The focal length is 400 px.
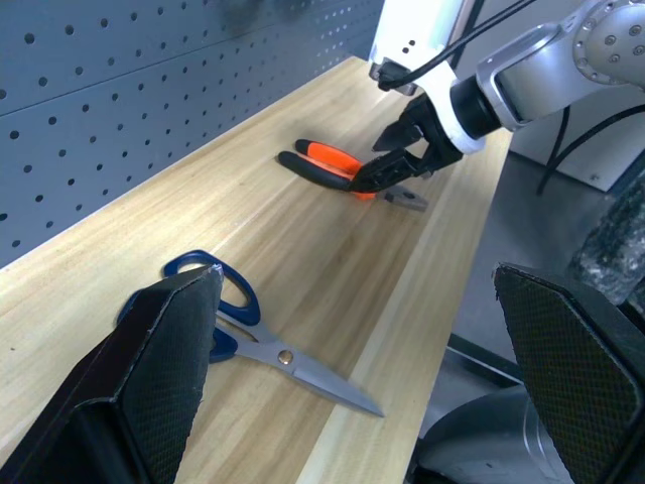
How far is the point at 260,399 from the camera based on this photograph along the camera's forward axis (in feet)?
0.842

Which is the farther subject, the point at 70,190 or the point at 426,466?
the point at 426,466

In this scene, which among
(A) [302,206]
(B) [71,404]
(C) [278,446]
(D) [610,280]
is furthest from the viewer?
(D) [610,280]

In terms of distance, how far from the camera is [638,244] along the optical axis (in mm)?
1051

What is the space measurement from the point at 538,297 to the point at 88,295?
0.290m

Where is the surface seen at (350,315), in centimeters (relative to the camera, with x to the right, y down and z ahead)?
(2.2, 5.7, 31.6)

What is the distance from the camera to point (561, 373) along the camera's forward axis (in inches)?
2.93

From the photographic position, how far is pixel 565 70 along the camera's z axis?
26.2cm

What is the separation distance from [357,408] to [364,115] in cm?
39.7

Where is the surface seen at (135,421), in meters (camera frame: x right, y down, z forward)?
(-0.029, 0.028, 0.061)

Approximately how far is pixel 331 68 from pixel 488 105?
1.266 ft

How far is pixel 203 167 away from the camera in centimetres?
39.6

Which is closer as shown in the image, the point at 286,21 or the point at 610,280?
the point at 286,21

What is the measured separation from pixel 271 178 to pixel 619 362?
368mm

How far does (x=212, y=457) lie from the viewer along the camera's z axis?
0.751 ft

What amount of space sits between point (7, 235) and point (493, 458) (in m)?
0.458

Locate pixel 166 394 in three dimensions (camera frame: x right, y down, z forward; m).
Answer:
(-0.027, 0.027, 0.070)

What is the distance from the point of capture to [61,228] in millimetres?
310

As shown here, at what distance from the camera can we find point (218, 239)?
339mm

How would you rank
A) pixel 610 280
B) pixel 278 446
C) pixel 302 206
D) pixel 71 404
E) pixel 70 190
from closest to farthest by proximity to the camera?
pixel 71 404 → pixel 278 446 → pixel 70 190 → pixel 302 206 → pixel 610 280

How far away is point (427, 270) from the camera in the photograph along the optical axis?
0.365 m

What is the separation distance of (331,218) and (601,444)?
329 mm

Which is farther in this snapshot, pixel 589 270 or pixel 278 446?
pixel 589 270
